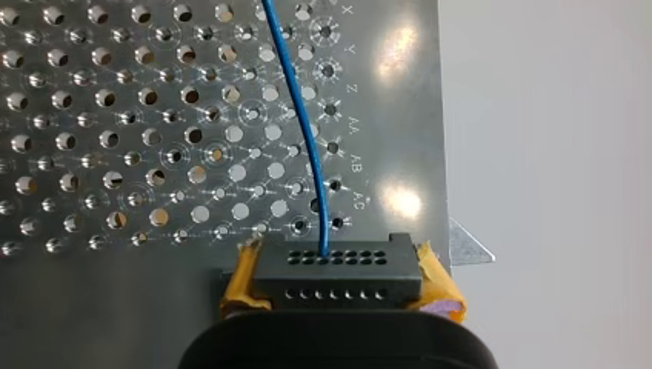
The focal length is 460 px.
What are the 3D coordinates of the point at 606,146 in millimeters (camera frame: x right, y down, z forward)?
(170, -31, 284)

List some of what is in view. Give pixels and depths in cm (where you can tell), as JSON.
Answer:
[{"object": "thin blue cable", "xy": [309, 132]}, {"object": "black connector", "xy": [339, 266], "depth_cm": 11.2}]

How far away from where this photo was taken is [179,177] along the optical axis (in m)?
0.23

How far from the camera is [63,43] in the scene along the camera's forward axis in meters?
0.22

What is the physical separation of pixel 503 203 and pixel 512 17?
4.23 inches

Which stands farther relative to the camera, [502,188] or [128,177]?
[502,188]

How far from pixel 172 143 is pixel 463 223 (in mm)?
169

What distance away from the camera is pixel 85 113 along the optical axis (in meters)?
0.23

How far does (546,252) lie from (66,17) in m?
0.29

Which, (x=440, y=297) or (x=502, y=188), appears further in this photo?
(x=502, y=188)

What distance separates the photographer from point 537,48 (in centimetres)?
27.2

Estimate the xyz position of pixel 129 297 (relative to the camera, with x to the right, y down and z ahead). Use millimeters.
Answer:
(-99, 50, 233)

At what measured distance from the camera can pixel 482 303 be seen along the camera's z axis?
278 mm

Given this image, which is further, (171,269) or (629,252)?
(629,252)

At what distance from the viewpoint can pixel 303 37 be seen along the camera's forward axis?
9.44 inches

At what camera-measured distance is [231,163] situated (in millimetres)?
237

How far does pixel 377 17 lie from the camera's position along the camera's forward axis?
24.5 cm

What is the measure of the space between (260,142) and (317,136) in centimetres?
3.0
